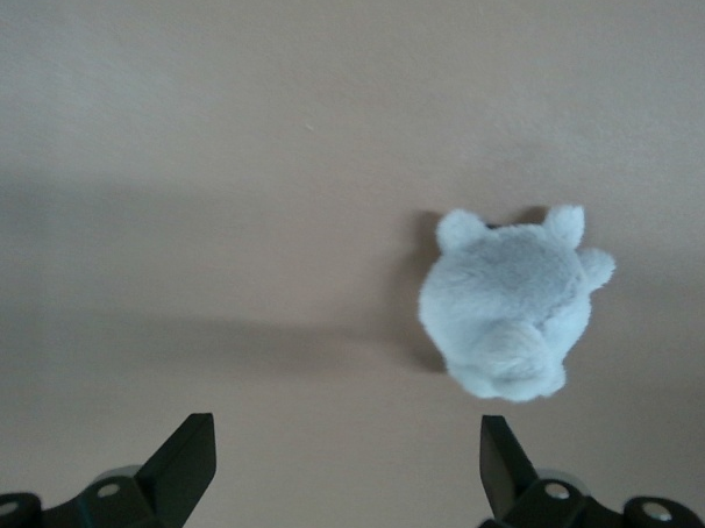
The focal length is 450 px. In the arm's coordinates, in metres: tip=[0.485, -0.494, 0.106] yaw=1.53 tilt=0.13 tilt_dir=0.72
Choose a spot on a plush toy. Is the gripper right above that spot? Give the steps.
Plush toy: at (512, 312)
Where the gripper would land: (343, 342)
Offset right in the image ≈ 0.073 m
Offset up in the image ≈ 0.037 m
Image right, in the arm's axes = (cos(yaw), sin(yaw)) = (cos(1.53), sin(1.53)) = (0.041, 0.999)
Image up, in the arm's axes = (-sin(yaw), cos(yaw)) = (-0.999, 0.041)
Move = offset right × image right + offset up × image up = 0.073 × (0.041, 0.999) + 0.037 × (-0.999, 0.041) = (-0.034, 0.074) m
Goal = tip + move = (0.485, -0.494) + (-0.034, 0.074) = (0.451, -0.420) m
Length of the move = √((-0.034)² + 0.074²) = 0.081 m
Lined up (within 0.02 m)? 0.081 ≥ 0.02, so no
